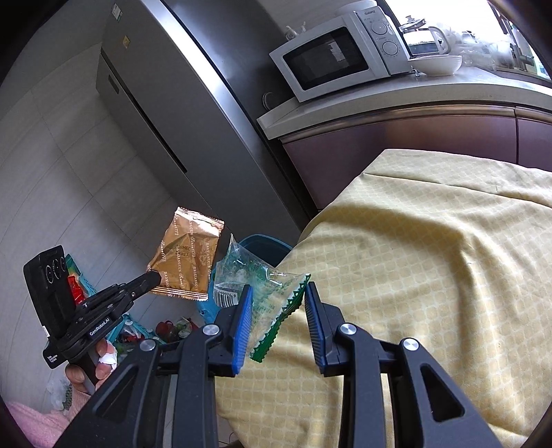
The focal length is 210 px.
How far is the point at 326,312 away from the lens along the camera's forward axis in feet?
0.294

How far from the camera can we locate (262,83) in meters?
0.639

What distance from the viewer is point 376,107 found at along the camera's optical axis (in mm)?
397

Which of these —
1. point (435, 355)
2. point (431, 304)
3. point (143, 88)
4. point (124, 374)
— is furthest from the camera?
point (143, 88)

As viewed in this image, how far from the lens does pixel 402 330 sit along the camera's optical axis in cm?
13.4

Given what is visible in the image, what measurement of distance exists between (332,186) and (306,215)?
0.641 feet

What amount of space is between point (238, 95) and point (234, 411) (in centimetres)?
77.2

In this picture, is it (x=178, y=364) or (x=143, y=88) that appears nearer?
(x=178, y=364)

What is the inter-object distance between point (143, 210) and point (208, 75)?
3.374ft

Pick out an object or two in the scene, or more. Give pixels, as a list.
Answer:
- clear green wrapper (265, 286)

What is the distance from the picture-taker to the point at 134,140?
97.9 cm

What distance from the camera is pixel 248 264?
137 mm

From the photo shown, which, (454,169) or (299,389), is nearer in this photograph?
(299,389)

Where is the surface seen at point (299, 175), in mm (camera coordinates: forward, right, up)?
(733, 79, 226)

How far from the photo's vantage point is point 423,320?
0.129 meters

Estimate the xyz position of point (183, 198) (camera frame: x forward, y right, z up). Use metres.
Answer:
(1.219, -0.586, 0.251)

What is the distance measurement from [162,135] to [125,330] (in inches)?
43.63

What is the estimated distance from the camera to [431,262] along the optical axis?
157 mm
